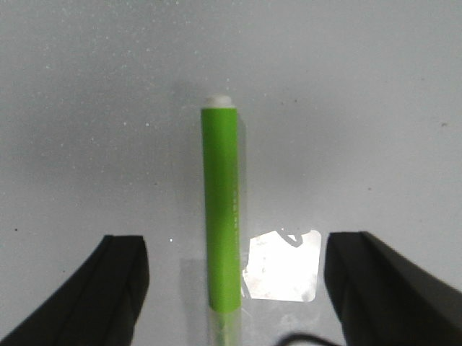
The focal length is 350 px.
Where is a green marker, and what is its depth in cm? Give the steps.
Location: (219, 112)
Opposite edges: (205, 221), (238, 220)
Apparent size = sqrt((238 - 205)**2 + (221 - 220)**2) = 33 px
True size ~ 1.4 cm
Depth = focal length * true size / apparent size = 350 * 1.4 / 33 = 14.8 cm
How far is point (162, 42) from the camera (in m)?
0.158
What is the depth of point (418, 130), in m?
0.164
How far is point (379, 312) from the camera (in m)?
0.079
